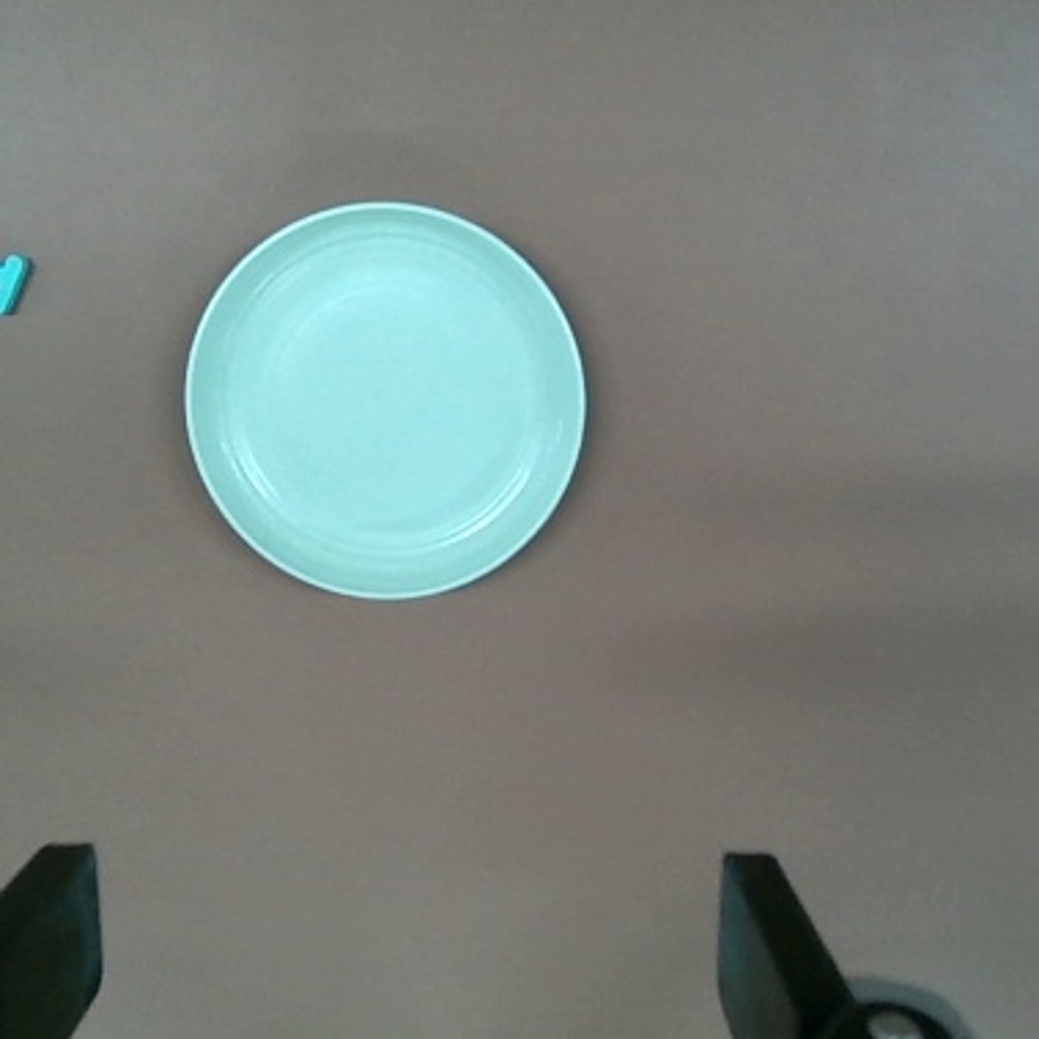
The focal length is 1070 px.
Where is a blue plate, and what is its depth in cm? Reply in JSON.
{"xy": [382, 382], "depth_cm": 54.7}
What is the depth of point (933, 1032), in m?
0.104
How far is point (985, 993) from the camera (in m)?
0.626
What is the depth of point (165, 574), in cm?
57.1
